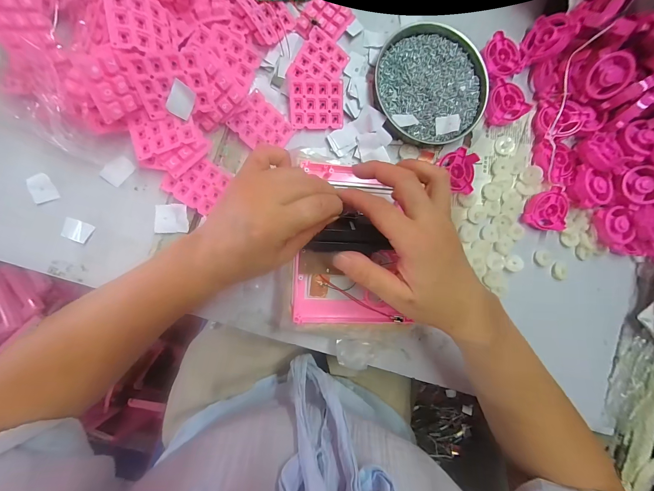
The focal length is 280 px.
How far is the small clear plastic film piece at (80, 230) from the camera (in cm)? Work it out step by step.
Edge pixels: (63, 224), (91, 235)
True size ~ 3.0 cm
Size in the image = sqrt((91 - 63)**2 + (235 - 224)**2) = 30 px
Distance = focal length * true size / size in the image = 280 * 3.0 / 30 = 28.0 cm
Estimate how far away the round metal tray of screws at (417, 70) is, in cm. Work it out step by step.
Edge pixels: (431, 22), (431, 147)
True size ~ 14.7 cm
Size in the image = 147 - 22 = 125 px
Distance = focal length * true size / size in the image = 280 * 14.7 / 125 = 32.9 cm
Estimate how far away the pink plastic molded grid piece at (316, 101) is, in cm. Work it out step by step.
Edge pixels: (289, 104), (343, 104)
True size ~ 6.0 cm
Size in the image = 343 - 289 = 54 px
Distance = focal length * true size / size in the image = 280 * 6.0 / 54 = 31.1 cm
